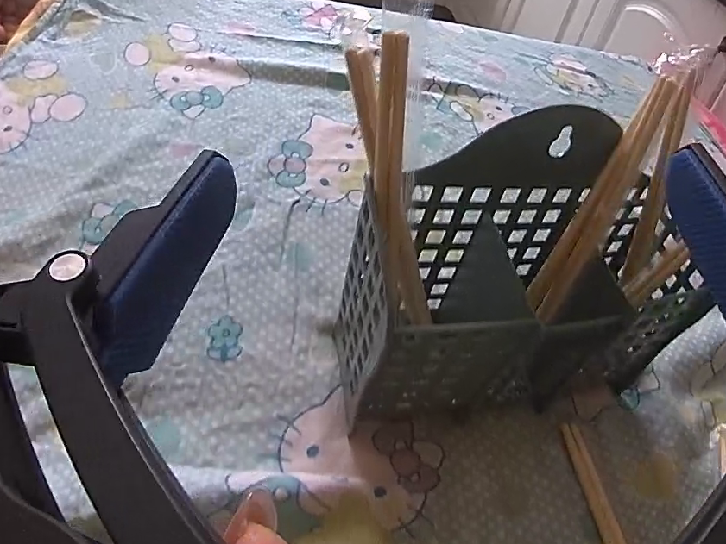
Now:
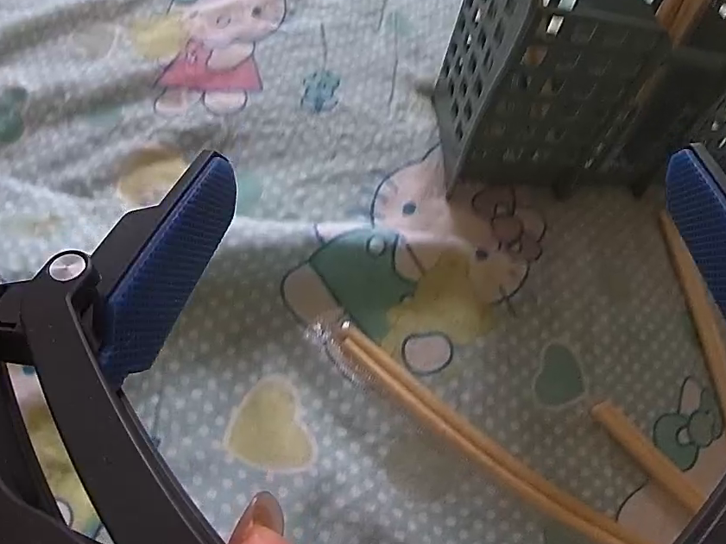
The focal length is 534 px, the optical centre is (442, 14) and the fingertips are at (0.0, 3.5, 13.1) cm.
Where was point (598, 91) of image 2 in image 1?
[476, 364]
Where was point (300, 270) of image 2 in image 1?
[218, 514]
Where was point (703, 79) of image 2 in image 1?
[586, 337]
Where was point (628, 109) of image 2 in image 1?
[511, 367]
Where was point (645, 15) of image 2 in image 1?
[513, 306]
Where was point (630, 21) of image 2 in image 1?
[493, 324]
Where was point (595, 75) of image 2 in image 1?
[468, 357]
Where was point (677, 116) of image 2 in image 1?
[566, 360]
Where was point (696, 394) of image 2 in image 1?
out of view
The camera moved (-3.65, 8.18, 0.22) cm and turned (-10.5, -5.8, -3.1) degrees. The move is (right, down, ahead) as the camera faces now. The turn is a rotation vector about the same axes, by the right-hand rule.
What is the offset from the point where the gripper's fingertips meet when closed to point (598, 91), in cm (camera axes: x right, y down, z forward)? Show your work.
Match in image 1: (476, 364)
Lens distortion: too large to triangulate
Estimated depth ≈ 21.0 cm
Right of the camera ≈ 6.4 cm
Down from the camera ≈ 3.2 cm
Offset = (right, down, depth) - fingertips = (6.4, 3.2, 21.0) - (0.0, 3.5, 13.1) = (6.4, -0.3, 7.9) cm
Between the fingers? no
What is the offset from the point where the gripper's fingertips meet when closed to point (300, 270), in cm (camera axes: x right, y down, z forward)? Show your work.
Match in image 1: (218, 514)
Lens distortion: too large to triangulate
Estimated depth ≈ 17.5 cm
Right of the camera ≈ -5.2 cm
Down from the camera ≈ 9.4 cm
Offset = (right, down, depth) - fingertips = (-5.2, 9.4, 17.5) - (0.0, 3.5, 13.1) = (-5.2, 5.9, 4.4) cm
Between the fingers? no
